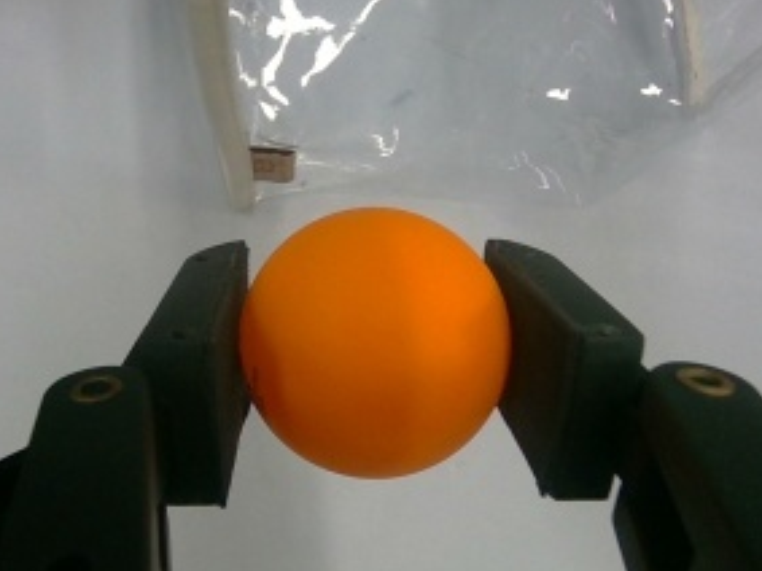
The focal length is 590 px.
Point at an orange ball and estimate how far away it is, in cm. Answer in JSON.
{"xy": [375, 338], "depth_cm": 8.0}
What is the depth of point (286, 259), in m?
0.09
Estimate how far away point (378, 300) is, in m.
0.08
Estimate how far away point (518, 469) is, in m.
0.26
